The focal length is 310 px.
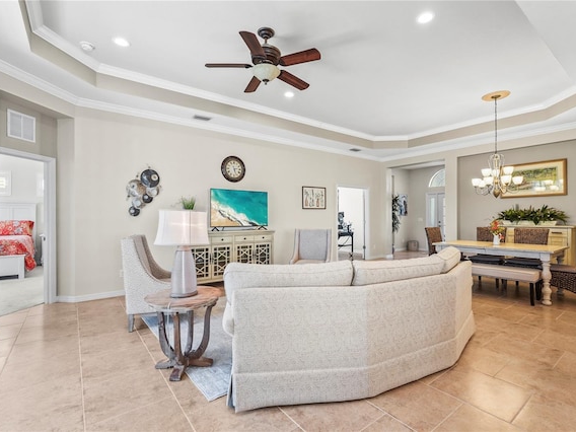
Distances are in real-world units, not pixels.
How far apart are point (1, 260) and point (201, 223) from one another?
548cm

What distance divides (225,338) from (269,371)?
123 centimetres

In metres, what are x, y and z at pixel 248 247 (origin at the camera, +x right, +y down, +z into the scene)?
(-0.68, 0.56, 5.37)

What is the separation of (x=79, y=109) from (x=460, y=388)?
5345 millimetres

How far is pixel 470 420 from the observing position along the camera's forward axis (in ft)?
5.74

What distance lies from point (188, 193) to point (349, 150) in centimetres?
404

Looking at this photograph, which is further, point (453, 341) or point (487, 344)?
point (487, 344)

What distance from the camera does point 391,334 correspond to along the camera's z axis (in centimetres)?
202

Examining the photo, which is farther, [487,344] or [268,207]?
[268,207]

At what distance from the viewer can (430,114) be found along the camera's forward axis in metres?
5.58

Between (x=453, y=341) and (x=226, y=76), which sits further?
(x=226, y=76)

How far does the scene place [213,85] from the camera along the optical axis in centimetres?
441

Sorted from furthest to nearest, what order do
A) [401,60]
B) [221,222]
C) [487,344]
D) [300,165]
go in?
1. [300,165]
2. [221,222]
3. [401,60]
4. [487,344]

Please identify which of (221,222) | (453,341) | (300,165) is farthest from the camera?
(300,165)

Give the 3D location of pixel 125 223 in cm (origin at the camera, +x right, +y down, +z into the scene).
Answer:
(-242, 11, 461)

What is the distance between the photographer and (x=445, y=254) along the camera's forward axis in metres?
2.54

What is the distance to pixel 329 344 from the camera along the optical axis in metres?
1.91

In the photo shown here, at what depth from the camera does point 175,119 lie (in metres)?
5.02

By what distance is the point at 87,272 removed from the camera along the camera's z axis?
4348 millimetres

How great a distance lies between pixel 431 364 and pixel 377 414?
663 mm

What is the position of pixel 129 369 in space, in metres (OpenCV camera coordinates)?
(-1.23, 1.20, 2.41)

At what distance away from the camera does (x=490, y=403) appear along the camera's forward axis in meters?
1.91

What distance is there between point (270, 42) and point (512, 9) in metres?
2.29
